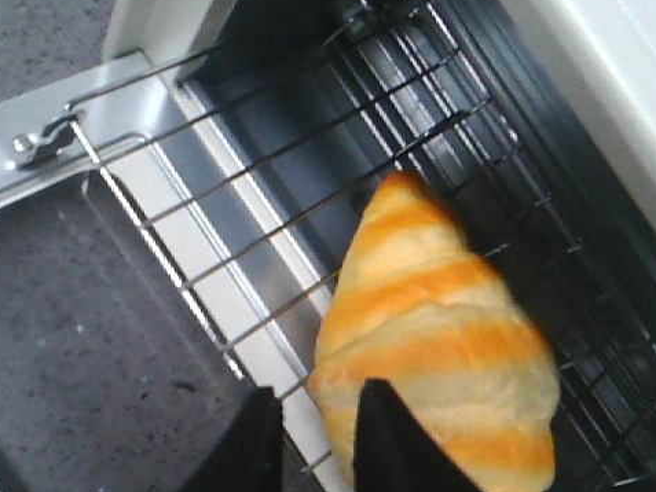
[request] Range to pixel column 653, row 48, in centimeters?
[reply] 13.7
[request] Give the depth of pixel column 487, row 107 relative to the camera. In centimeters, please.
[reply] 31.7
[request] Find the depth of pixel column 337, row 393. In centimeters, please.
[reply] 19.7
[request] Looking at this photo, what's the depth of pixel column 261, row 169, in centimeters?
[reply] 27.5
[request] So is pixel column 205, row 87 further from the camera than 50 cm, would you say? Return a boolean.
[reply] False
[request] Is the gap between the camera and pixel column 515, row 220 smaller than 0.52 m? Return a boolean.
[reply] True
